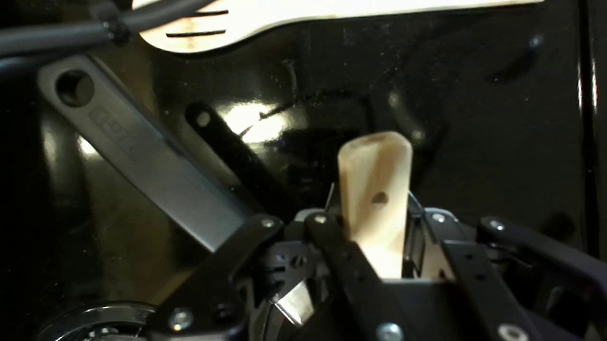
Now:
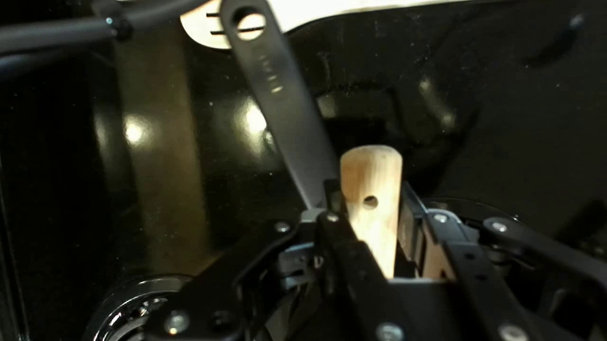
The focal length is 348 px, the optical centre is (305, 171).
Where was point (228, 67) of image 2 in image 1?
[186, 73]
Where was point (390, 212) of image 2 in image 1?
moved
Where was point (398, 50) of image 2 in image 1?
[367, 59]
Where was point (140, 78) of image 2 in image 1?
hidden
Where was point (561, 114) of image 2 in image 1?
[530, 128]
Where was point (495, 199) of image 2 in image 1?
[467, 215]
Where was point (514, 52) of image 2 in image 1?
[484, 65]
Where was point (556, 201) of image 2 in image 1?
[527, 217]
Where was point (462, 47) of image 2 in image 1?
[432, 58]
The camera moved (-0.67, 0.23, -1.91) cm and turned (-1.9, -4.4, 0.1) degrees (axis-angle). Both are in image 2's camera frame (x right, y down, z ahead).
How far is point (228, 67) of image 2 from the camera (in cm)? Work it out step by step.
In image 1: (186, 73)
Lens distortion: small
Without the rotation = (186, 73) rotated by (1.9, 4.4, -0.1) degrees = (214, 63)
Disparity in x = 214 - 228 = -14 px
Pixels from centre = 214 - 305 = -91 px
Depth = (focal length * move right - pixels from centre * move ahead) / disparity = (348 * (-0.67) - (-91) * (-1.91)) / (-14) = (-233.16 - 173.81) / (-14) = -406.97 / (-14) = 29.1 cm
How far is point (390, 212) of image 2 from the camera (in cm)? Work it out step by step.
In image 1: it moved, so can't triangulate
Depth: about 15.3 cm
